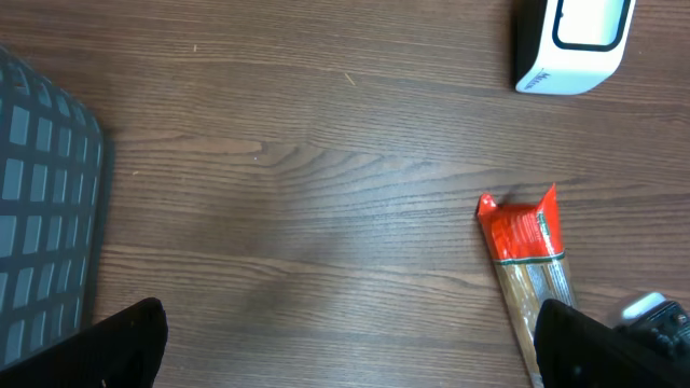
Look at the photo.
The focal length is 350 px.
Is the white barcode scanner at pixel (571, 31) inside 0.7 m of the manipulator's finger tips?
Yes
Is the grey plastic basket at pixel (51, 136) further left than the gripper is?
Yes
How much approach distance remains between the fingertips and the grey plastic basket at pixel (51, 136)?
0.187 m ahead.
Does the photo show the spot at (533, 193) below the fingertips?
No.
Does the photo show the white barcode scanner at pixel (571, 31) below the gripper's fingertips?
No.
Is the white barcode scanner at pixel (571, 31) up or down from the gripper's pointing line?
You'd move up.
